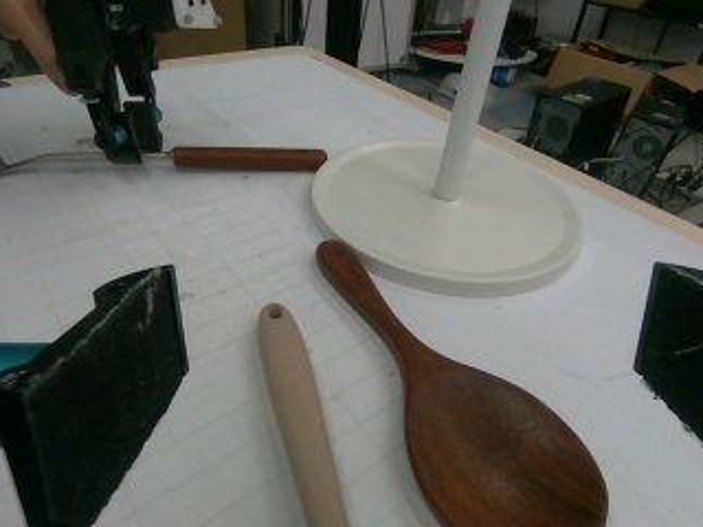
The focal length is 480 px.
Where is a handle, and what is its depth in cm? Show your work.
Pixel: (284, 359)
Endpoints: (276, 422), (321, 411)
Size in pixels = √((321 - 276)² + (422 - 411)²) = 46 px
Real size ≈ 2.0 cm
Depth = focal length × real size / size in pixels = 480 × 2.0 / 46 = 20.9 cm
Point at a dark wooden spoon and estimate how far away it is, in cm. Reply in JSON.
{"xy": [504, 466], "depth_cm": 19.3}
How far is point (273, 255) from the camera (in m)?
0.313
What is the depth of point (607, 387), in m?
0.248
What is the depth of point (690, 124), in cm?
240.7
